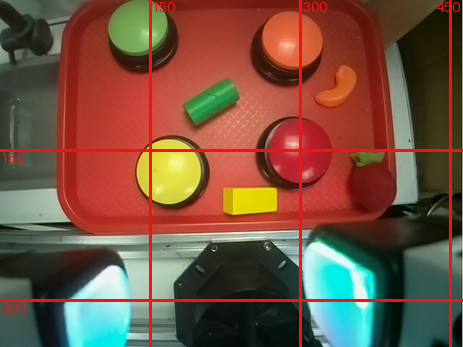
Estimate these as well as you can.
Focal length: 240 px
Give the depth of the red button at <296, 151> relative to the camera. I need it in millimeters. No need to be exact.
Estimated at 254 mm.

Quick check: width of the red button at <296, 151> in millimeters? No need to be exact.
About 73 mm across.

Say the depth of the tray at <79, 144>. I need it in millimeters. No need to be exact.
About 290 mm from the camera.

